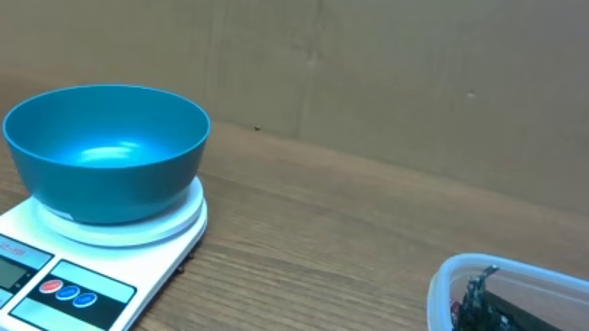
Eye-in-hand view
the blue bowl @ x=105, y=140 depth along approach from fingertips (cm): 34
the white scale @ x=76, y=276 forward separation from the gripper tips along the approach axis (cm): 20
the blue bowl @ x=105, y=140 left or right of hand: left
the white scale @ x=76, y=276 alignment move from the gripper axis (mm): left: 111 and down: 161
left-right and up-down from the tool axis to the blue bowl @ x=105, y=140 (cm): left: 12 and down: 12
